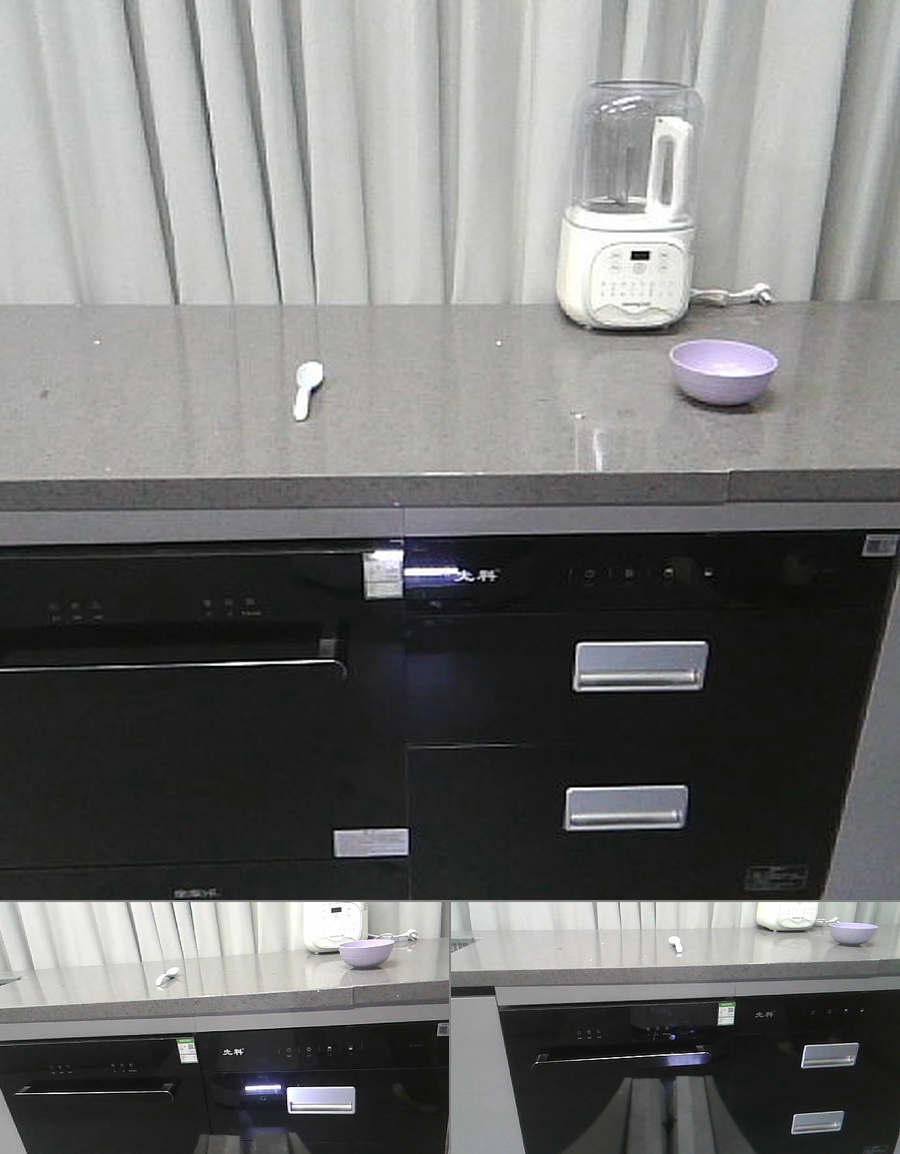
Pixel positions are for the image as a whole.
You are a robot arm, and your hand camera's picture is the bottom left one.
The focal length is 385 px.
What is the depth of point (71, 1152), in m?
1.144
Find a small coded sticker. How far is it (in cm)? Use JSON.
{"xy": [448, 1028], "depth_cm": 83.1}
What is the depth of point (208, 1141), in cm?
10.3
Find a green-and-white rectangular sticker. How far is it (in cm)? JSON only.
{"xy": [187, 1050], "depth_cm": 94.8}
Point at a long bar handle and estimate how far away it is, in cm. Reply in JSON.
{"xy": [99, 1093], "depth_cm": 100.1}
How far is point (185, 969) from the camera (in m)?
1.273
